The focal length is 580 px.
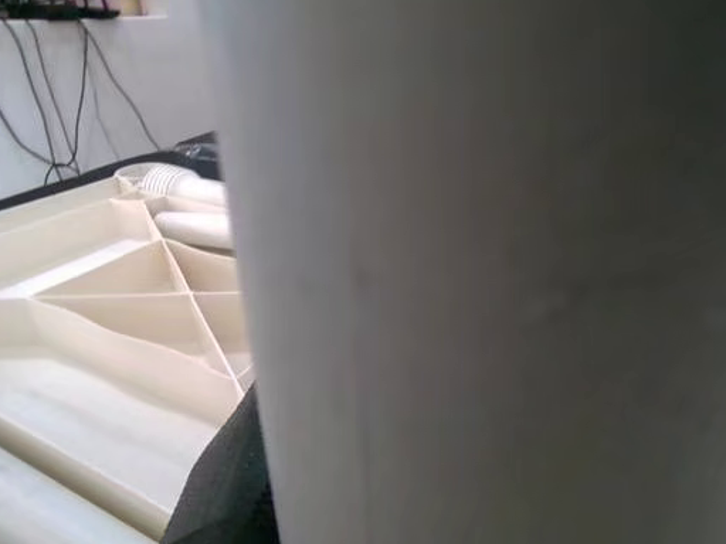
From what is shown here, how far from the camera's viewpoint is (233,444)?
0.072 m

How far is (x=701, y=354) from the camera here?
5.2 cm

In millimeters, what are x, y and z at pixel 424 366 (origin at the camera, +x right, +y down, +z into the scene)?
(6, 9, 56)

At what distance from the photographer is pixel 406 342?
0.055 m

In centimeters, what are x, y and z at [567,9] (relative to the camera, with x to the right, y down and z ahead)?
(1.6, -2.1, 4.5)

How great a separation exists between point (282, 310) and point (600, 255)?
0.106 ft

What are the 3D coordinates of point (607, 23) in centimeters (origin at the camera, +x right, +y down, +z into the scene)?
(2.0, -2.0, 4.5)

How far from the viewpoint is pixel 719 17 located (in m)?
0.044

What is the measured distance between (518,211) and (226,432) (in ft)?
0.156

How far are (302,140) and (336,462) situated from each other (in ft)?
0.114

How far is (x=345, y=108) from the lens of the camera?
2.02 inches

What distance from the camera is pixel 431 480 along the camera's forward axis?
6.1cm

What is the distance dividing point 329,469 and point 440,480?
1.2cm

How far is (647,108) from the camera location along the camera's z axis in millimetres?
46

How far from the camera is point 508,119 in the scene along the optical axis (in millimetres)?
48

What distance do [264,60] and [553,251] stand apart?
0.032 metres

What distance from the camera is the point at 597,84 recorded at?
4.6 cm

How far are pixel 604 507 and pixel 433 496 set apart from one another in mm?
18
